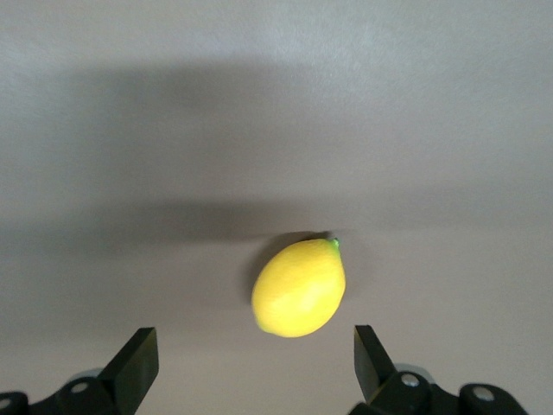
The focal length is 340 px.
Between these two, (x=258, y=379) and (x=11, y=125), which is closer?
(x=11, y=125)

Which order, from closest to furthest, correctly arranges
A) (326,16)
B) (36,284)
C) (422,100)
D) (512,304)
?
1. (326,16)
2. (422,100)
3. (36,284)
4. (512,304)

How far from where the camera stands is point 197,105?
22.1cm

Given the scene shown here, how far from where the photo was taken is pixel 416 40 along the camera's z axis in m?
0.21

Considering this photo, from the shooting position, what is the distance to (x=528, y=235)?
266mm

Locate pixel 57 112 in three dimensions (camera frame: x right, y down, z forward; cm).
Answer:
(-14.7, -6.4, 22.0)

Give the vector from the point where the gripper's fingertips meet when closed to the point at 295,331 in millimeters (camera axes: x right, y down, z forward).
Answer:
(22, 24, 64)

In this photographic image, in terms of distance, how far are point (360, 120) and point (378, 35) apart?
53 millimetres

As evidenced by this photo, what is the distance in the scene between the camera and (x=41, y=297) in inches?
10.82

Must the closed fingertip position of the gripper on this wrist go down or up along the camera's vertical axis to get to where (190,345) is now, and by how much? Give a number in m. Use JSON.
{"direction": "down", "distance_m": 0.063}

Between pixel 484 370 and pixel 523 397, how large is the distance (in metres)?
0.06

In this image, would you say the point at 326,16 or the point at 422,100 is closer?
the point at 326,16

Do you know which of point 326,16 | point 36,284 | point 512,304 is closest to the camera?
point 326,16

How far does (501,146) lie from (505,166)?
0.02 m

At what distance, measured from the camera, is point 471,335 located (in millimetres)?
305

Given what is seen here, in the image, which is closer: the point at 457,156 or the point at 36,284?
the point at 457,156

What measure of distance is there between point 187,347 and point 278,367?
87mm

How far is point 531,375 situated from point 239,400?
0.29 meters

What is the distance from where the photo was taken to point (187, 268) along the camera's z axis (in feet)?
0.88

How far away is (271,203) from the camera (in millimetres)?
250

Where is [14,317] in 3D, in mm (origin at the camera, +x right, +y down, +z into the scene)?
(-224, 92, 281)

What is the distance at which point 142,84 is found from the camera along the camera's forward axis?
215 millimetres

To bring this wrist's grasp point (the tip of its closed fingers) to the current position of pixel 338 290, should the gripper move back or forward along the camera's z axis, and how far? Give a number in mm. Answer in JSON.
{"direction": "forward", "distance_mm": 64}

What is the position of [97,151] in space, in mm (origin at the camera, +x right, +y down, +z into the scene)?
(-126, -40, 231)

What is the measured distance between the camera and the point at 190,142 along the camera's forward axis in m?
0.23

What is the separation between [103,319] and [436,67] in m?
0.32

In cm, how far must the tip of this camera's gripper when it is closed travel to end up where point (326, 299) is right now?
7.2
